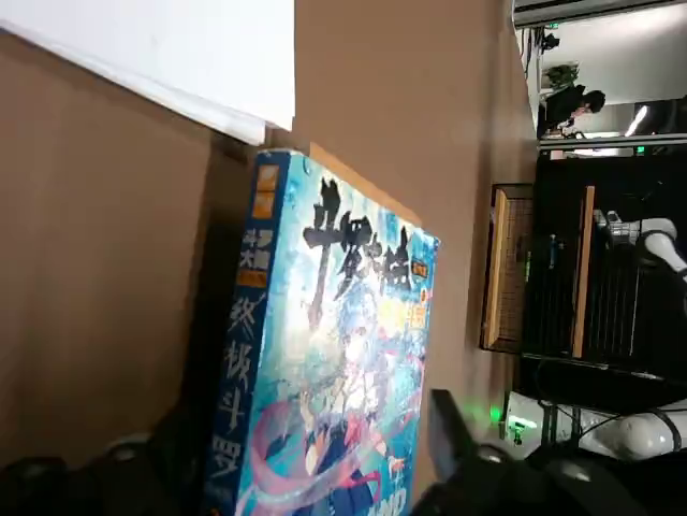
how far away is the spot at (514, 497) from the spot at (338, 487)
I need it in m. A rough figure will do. 0.10
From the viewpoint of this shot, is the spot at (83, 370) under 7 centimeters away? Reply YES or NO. NO
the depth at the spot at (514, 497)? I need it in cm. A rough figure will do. 9
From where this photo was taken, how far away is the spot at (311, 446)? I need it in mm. 152
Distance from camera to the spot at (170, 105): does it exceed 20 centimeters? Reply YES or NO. NO
